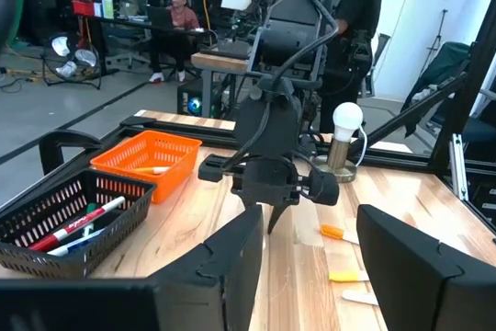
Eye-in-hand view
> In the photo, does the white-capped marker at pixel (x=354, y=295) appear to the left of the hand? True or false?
false
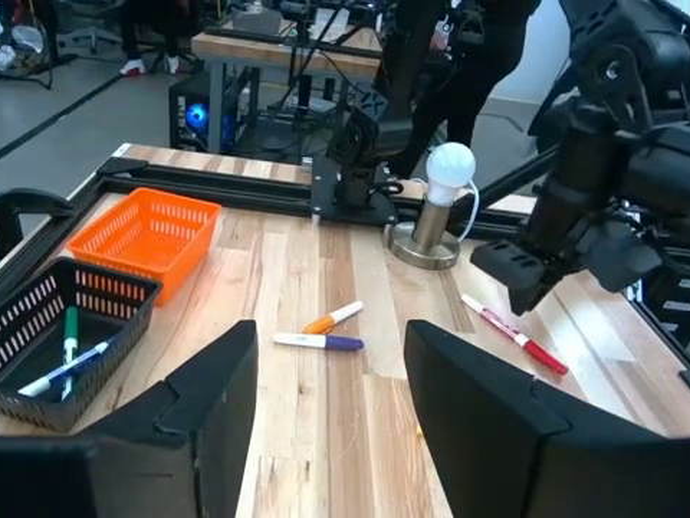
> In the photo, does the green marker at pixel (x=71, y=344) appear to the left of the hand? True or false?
true
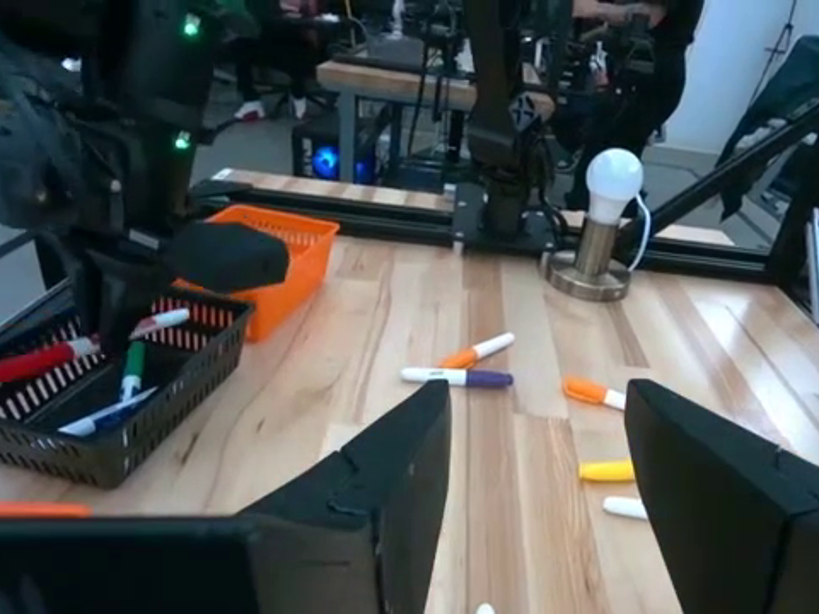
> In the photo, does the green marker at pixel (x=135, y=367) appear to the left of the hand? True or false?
true
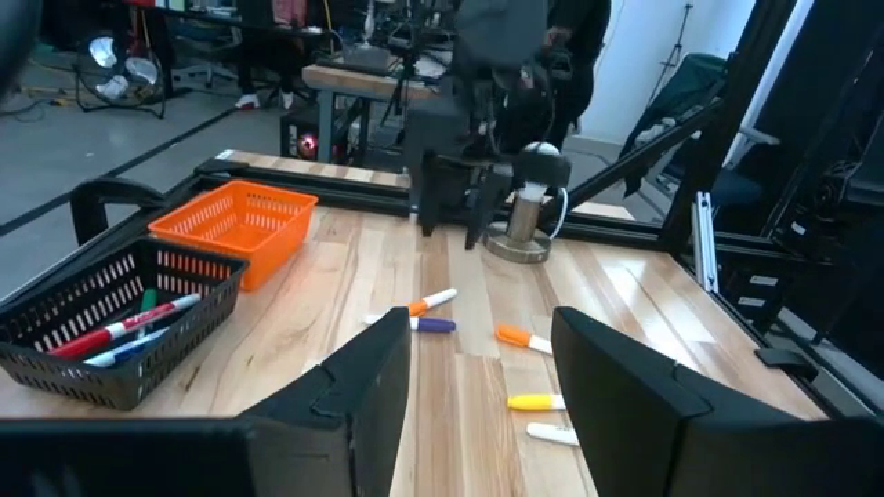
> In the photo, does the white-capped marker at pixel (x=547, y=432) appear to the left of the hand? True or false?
false
